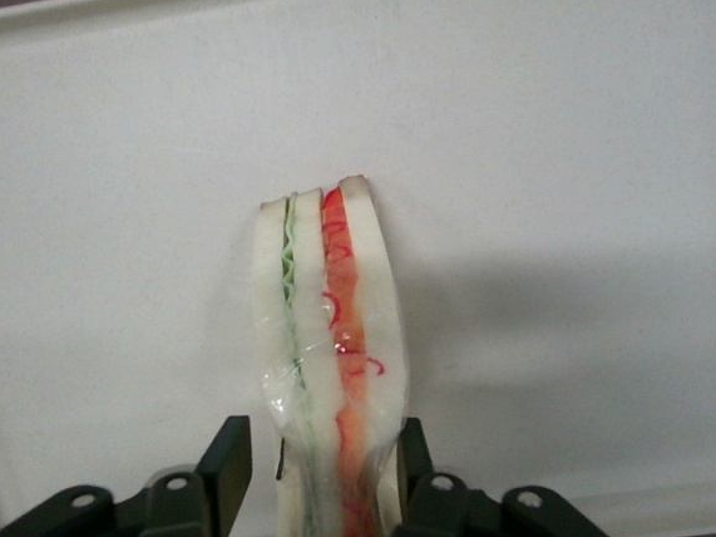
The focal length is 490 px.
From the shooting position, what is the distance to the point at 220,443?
0.445 ft

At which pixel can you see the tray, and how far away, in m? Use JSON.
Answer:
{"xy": [559, 164], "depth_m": 0.203}

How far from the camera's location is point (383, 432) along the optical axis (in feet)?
0.46

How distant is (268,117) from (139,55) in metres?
0.06

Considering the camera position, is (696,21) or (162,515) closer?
(162,515)

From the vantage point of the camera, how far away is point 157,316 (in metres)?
0.22

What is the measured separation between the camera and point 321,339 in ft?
0.52

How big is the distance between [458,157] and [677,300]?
0.376 ft

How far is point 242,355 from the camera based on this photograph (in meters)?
0.22

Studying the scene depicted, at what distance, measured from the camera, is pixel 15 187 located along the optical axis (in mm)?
214

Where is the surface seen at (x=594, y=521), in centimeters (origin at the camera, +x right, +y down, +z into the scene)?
(11.1, 11.9, 22.3)

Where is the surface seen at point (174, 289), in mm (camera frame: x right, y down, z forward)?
(-82, 9, 217)

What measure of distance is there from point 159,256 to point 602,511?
0.770 feet

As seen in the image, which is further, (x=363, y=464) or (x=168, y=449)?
(x=168, y=449)

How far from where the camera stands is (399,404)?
146 millimetres

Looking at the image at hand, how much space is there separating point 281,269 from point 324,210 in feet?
0.11

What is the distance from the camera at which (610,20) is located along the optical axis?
19.5 cm

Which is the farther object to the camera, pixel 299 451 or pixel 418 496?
pixel 299 451
